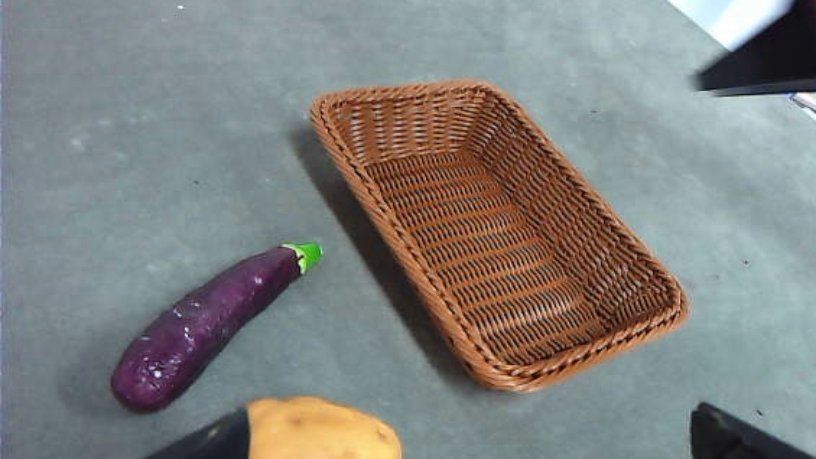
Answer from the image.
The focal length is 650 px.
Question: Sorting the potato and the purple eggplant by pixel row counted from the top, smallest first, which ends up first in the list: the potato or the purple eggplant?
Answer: the purple eggplant

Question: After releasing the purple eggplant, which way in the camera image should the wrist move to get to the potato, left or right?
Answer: right

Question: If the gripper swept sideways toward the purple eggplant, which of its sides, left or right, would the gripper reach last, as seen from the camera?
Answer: left

